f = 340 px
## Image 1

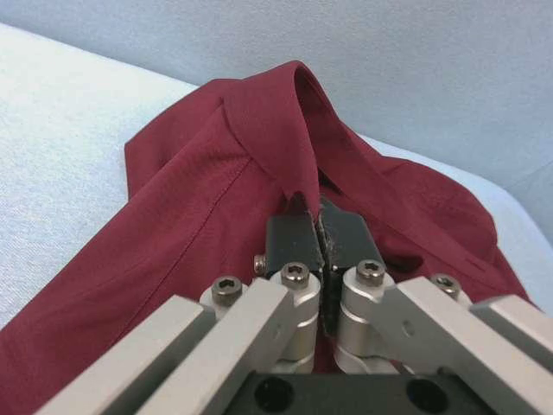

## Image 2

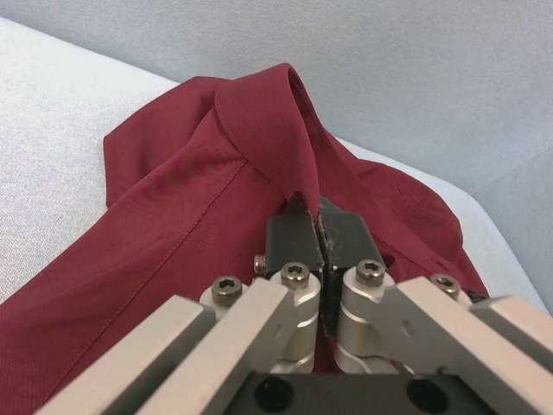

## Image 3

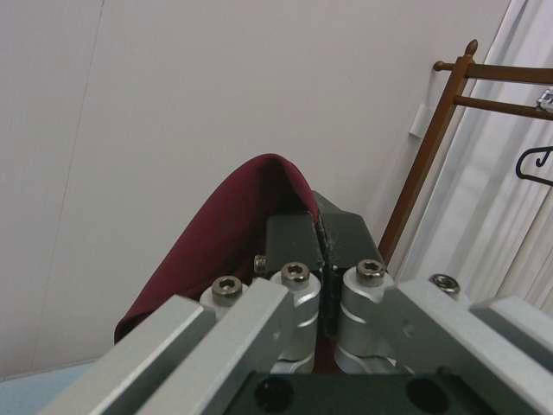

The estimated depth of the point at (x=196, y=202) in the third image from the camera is 73.6 cm.
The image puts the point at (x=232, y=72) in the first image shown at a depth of 35.9 cm.
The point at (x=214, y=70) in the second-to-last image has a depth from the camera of 35.8 cm.
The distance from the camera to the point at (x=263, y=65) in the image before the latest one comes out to 35.9 cm.
